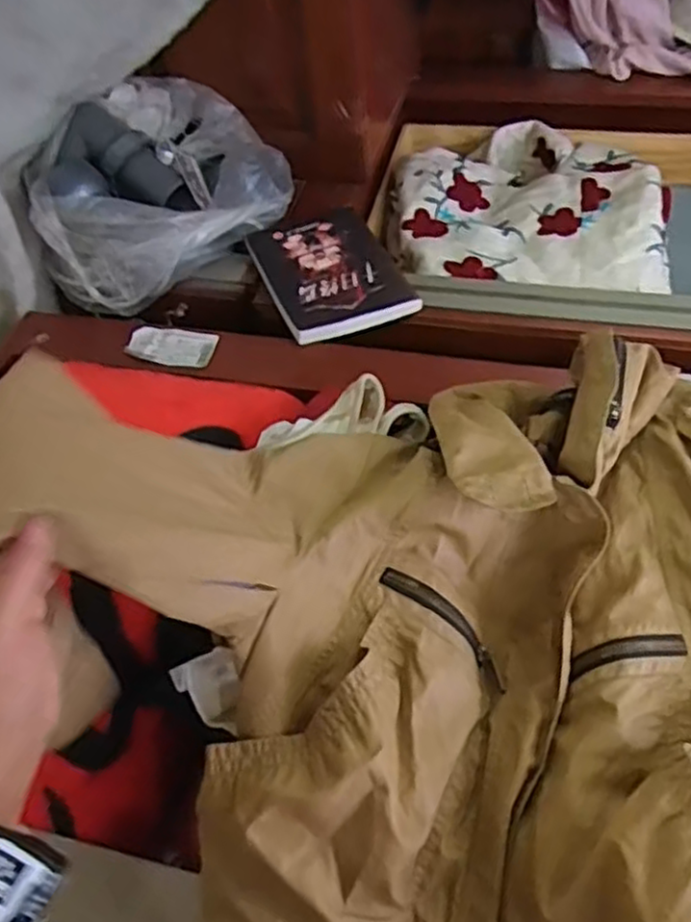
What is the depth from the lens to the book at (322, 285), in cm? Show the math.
Opposite edges: (246, 239), (422, 308)
Actual span parallel to the image plane ~ 21.7 cm
Span in pixels = sqrt((422 - 246)**2 + (308 - 239)**2) = 189 px
Focal length ~ 720 px
Distance from the camera = focal length * actual span / span in pixels = 720 * 21.7 / 189 = 82.7 cm
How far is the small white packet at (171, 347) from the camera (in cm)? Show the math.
Opposite edges: (128, 342), (213, 353)
Actual span parallel to the image plane ~ 9.2 cm
Span in pixels = sqrt((213 - 128)**2 + (353 - 342)**2) = 86 px
Distance from the camera = focal length * actual span / span in pixels = 720 * 9.2 / 86 = 77.0 cm
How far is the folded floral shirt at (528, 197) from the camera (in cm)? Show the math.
Opposite edges: (388, 192), (664, 213)
Actual span parallel to the image plane ~ 37.3 cm
Span in pixels = sqrt((664 - 388)**2 + (213 - 192)**2) = 277 px
Distance from the camera = focal length * actual span / span in pixels = 720 * 37.3 / 277 = 97.0 cm
